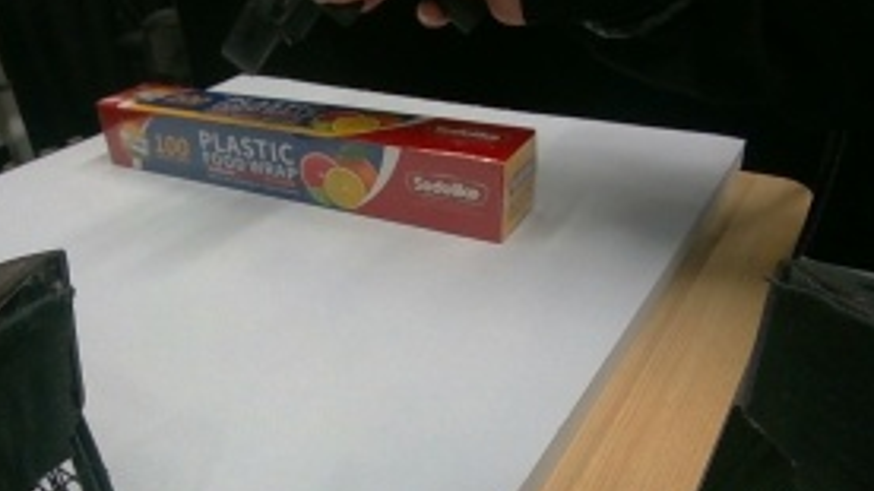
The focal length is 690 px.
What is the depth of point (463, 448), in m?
0.265
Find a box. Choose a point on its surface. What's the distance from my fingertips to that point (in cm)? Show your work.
Where the fingertips would meet: pixel (410, 296), depth: about 11.2 cm
Box: pixel (318, 163), depth: about 44.3 cm
Ahead = object depth - fingertip depth = 44.3 - 11.2 = 33.1 cm
Right of the fingertips: about -2.8 cm
Down from the fingertips: about -6.6 cm
Straight-line distance = sqrt(ahead^2 + right^2 + down^2) = sqrt(33.1^2 + (-2.8)^2 + (-6.6)^2) = 33.9 cm
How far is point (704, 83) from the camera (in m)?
0.309
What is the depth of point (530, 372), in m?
0.299
